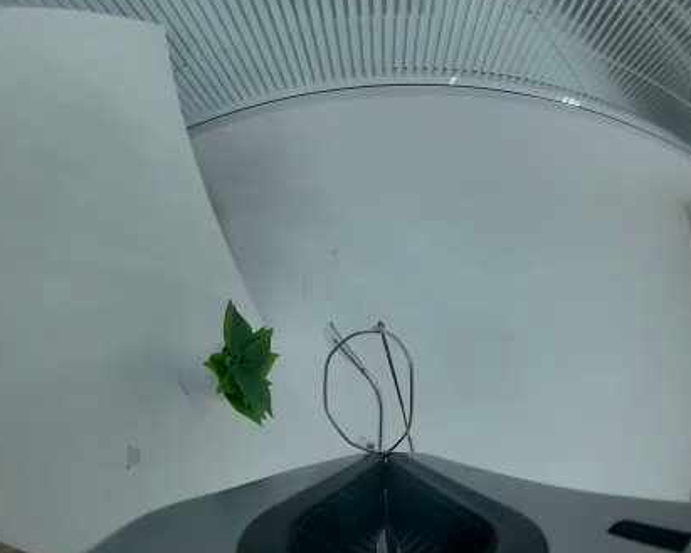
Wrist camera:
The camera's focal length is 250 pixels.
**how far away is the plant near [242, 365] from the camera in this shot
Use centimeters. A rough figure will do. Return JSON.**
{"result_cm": 37}

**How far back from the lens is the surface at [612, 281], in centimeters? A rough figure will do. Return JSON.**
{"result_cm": 50}

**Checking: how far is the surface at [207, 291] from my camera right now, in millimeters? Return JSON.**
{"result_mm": 490}

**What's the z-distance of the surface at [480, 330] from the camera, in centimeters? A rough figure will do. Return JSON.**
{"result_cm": 58}

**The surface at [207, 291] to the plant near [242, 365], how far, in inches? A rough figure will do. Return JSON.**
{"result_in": 8}

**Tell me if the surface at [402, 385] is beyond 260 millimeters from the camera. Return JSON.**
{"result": true}

